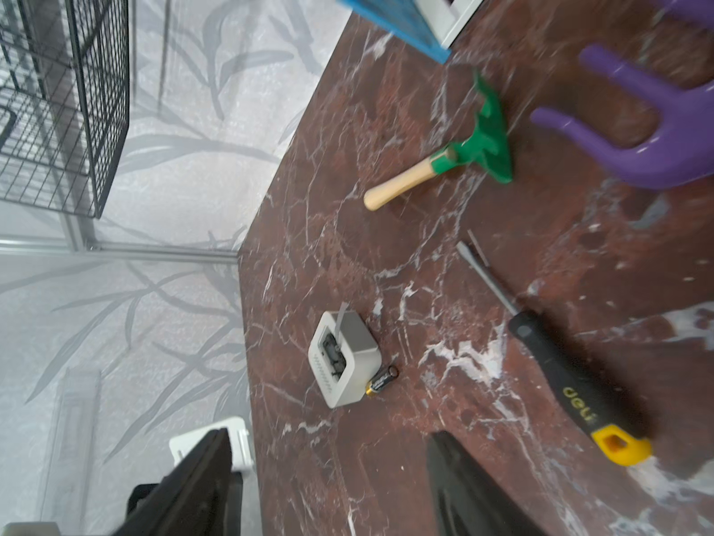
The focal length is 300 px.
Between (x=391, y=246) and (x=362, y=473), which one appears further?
(x=362, y=473)

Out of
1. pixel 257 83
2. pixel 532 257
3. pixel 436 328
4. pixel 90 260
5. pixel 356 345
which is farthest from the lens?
pixel 90 260

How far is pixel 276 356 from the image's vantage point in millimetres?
603

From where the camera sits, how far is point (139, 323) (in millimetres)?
719

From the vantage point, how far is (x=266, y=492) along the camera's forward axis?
24.38 inches

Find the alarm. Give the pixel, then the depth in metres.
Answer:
(345, 360), 0.360 metres

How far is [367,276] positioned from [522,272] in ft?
0.590

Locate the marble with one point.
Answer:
(416, 209)

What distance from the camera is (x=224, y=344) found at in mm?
814

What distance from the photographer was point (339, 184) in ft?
1.428

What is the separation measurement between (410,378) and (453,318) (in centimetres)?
7.9

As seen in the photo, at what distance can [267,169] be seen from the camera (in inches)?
26.49

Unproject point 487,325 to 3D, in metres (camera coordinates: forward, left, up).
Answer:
(0.254, -0.102, -0.043)

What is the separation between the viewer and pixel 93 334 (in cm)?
65.7

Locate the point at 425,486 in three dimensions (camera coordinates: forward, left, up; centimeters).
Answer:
(29.5, -6.4, -19.5)

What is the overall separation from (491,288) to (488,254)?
0.025 m

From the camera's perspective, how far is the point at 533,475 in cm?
22.3

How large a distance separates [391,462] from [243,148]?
580 millimetres

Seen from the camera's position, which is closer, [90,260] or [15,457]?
[15,457]
